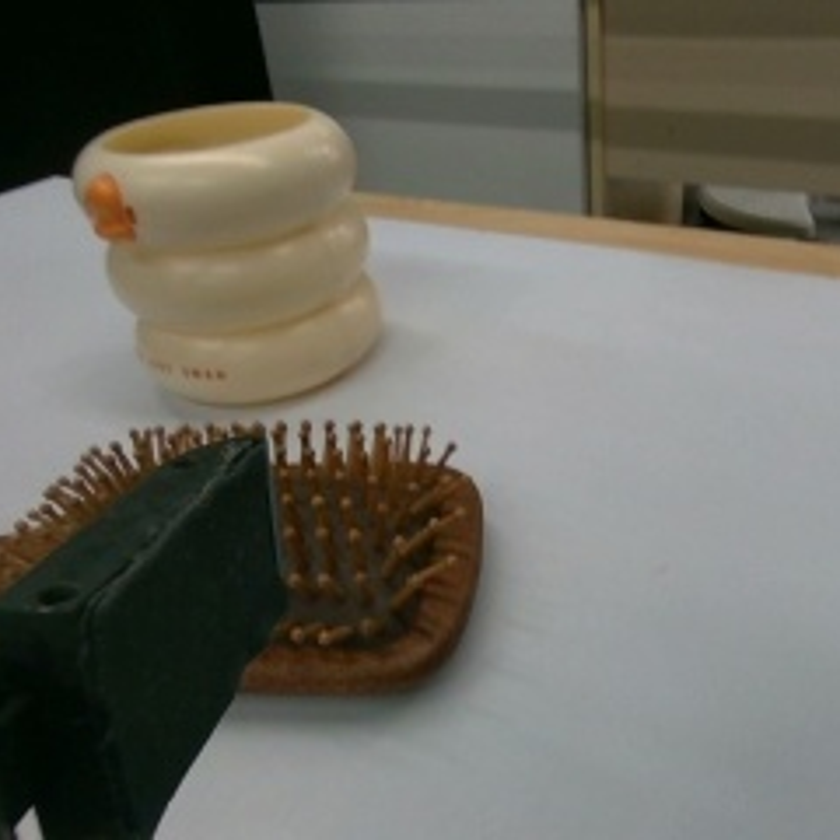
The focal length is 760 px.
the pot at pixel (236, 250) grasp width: 0.095 m
